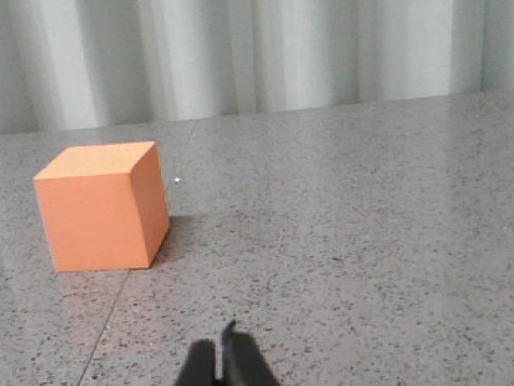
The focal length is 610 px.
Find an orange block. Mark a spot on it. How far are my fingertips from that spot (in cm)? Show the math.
Where the fingertips would meet: pixel (227, 383), depth ≈ 11.7 cm
Orange block: pixel (101, 205), depth ≈ 36.0 cm
Ahead = object depth − fingertip depth = 36.0 − 11.7 = 24.3 cm
Right of the fingertips ≈ -6.8 cm
Down from the fingertips ≈ -3.7 cm
Straight-line distance = √(ahead² + right² + down²) = √(24.3² + (-6.8)² + (-3.7)²) = 25.5 cm
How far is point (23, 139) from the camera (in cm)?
70.3
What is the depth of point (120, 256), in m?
0.372
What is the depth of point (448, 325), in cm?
28.5
